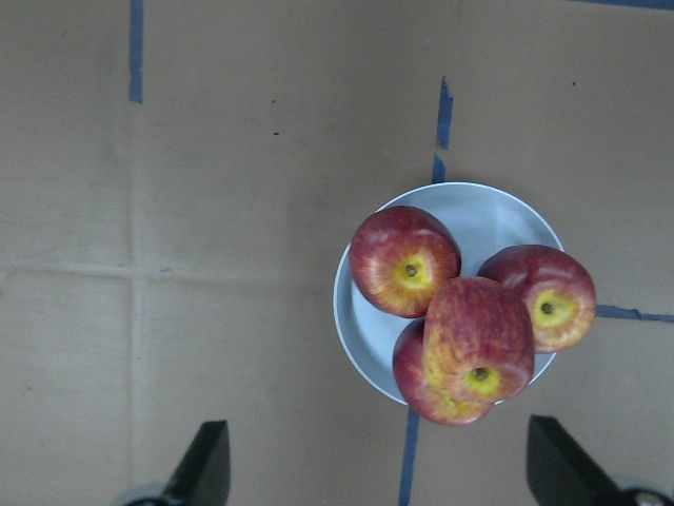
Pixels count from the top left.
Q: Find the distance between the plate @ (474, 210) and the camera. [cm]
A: Depth: 37.1 centimeters.
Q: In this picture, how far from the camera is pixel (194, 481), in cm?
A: It's about 11.3 centimeters away.
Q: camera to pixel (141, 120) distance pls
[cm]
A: Somewhere near 37.1 centimeters.
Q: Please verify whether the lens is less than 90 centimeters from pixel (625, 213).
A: yep
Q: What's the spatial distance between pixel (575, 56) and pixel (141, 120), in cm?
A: Around 32.7 centimeters.
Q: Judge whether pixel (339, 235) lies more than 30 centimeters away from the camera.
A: yep
